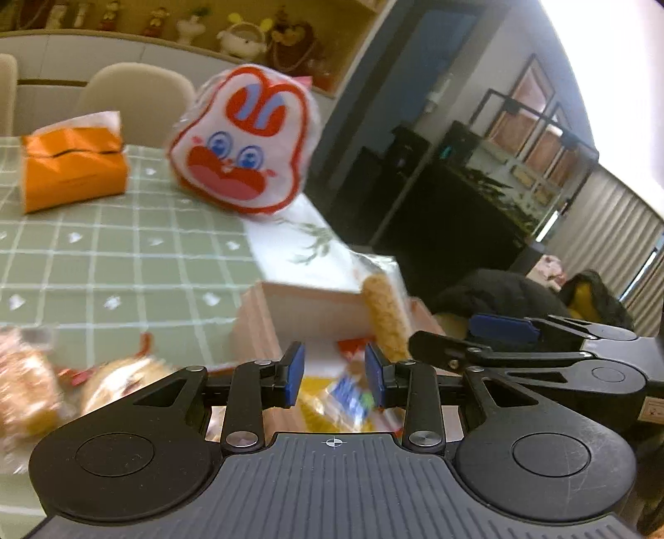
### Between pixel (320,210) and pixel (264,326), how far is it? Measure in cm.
It comes to 241.2cm.

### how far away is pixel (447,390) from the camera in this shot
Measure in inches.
Somewhere near 3.4in.

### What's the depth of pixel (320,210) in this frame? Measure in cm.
About 255.0cm.

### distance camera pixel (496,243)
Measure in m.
About 1.673m from the camera.

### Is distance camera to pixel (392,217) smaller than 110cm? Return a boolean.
false

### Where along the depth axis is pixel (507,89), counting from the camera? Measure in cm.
I'd say 187.2cm.

